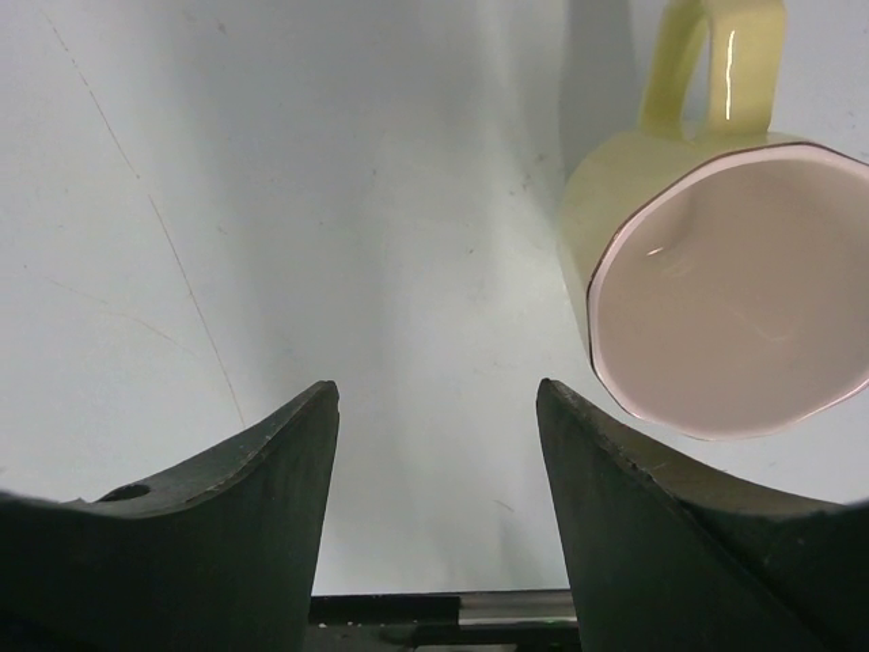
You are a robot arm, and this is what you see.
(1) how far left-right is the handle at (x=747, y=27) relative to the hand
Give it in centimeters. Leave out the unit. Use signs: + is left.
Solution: -6.9
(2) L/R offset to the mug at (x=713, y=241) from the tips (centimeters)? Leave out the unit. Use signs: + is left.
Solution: -11.0
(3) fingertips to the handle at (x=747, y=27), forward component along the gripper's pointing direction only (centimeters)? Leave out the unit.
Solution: 4.4
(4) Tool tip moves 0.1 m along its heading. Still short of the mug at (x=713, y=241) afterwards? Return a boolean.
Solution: false
